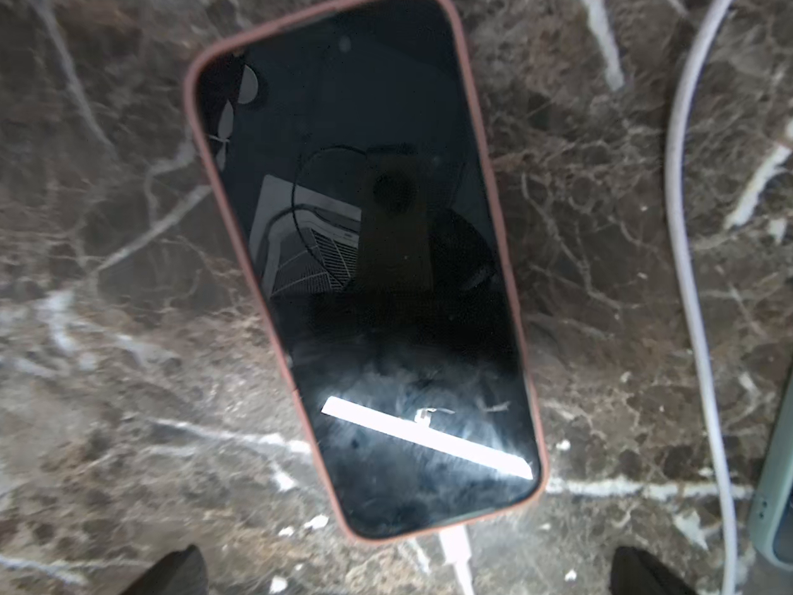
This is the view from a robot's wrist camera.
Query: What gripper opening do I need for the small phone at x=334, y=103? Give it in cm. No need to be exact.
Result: Around 7 centimeters, I'd say.
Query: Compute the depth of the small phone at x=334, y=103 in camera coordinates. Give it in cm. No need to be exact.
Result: Close to 11 centimeters.
